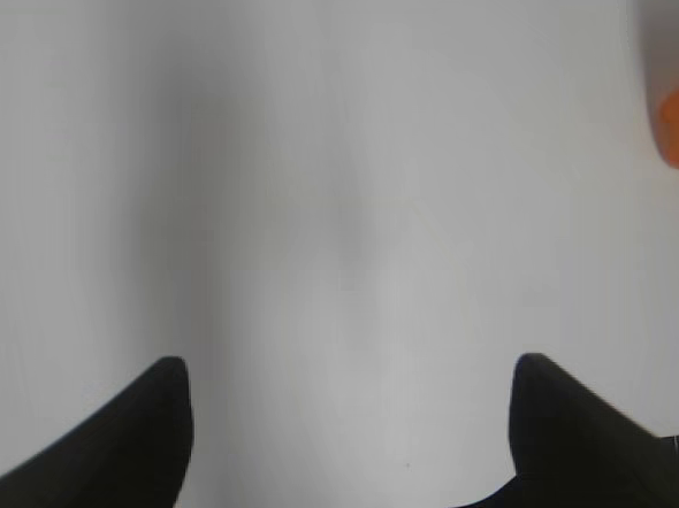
The range from the camera to pixel (457, 172) is 319mm.
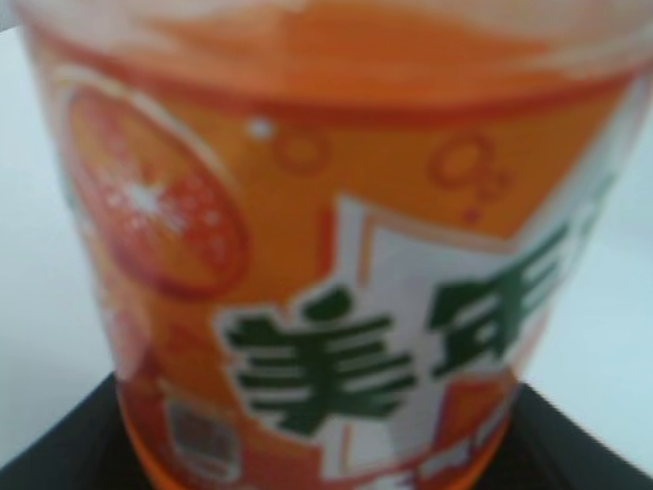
The range from the camera to pixel (51, 355) is 222mm.
